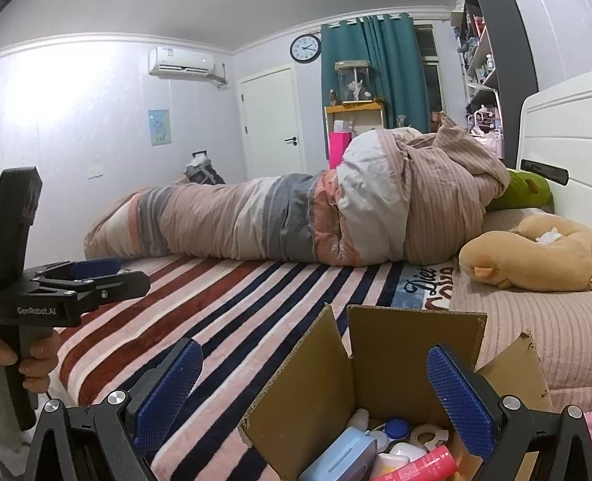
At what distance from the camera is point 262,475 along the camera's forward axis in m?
0.22

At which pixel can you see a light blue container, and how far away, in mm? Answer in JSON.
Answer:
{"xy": [338, 459], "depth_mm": 167}

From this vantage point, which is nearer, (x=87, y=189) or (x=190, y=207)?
(x=190, y=207)

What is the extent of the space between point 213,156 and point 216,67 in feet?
4.27

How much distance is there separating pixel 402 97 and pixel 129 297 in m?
3.02

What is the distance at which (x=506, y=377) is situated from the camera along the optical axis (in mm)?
143

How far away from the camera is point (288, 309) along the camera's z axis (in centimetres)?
56.5

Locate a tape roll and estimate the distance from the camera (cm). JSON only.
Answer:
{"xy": [429, 436], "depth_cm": 21.7}

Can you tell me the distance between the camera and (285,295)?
63.0 centimetres

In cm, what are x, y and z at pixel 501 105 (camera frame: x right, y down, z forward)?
(104.2, -74.3, 95.7)

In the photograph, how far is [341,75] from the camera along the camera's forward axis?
8.369ft

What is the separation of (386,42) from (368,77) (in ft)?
1.73

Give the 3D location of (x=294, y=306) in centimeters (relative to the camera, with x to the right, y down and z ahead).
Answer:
(-0.3, 14.3, 57.5)

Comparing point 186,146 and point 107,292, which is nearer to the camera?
point 107,292

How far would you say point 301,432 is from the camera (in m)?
0.18

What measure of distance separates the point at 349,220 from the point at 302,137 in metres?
2.87

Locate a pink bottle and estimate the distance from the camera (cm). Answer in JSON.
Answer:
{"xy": [408, 477], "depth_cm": 14.1}

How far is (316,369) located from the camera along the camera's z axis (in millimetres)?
213

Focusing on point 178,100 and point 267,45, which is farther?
point 267,45

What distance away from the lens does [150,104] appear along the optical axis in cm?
231.4

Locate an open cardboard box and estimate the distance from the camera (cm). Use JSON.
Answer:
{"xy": [417, 357], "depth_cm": 21.9}
